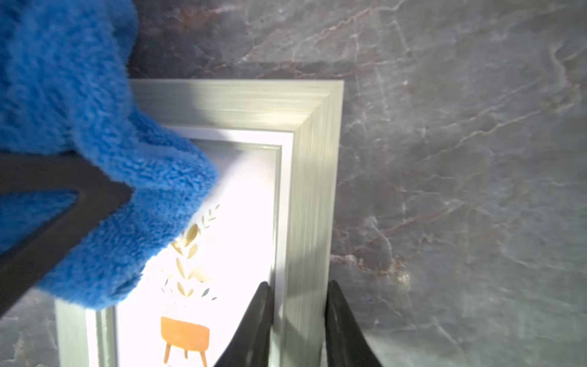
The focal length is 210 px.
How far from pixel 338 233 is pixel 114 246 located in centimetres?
8.8

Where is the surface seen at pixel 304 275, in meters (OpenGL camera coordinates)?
(0.005, -0.036, -0.084)

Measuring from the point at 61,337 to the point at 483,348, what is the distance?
222 millimetres

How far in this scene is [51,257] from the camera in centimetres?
5.9

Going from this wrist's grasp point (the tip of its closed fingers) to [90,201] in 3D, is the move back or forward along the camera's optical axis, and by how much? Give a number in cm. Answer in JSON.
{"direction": "back", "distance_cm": 3.0}

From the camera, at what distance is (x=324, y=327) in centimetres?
8.3

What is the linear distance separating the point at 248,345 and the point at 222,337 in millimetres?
55

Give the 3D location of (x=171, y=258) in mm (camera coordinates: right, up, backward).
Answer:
(-61, -36, -104)

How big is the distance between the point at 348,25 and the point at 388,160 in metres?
0.056

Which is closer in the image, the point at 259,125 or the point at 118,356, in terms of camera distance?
the point at 259,125

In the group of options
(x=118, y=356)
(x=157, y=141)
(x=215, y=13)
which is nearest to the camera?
(x=157, y=141)

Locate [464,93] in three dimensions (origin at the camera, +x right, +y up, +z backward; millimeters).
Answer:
(68, 33, -81)

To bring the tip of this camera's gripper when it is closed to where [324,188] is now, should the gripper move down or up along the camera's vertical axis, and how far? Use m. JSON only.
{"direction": "up", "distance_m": 0.048}

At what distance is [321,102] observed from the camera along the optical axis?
0.260 ft

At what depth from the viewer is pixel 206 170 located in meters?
0.079

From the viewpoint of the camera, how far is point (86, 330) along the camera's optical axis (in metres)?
0.114

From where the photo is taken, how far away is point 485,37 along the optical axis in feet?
0.256

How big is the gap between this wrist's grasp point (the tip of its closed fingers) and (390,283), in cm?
4.0

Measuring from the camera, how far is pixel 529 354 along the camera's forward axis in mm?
87

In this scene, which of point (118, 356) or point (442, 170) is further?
point (118, 356)

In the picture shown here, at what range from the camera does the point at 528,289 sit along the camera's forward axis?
0.085 m

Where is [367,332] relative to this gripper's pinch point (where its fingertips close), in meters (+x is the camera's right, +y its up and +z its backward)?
(0.031, -0.017, -0.005)

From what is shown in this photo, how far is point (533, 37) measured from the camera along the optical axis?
0.075 m

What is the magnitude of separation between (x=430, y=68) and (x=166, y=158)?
105 millimetres

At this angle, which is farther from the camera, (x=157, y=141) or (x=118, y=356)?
(x=118, y=356)

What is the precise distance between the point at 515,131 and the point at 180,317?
0.555 feet

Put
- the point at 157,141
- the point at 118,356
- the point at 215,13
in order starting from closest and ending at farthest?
the point at 157,141, the point at 215,13, the point at 118,356
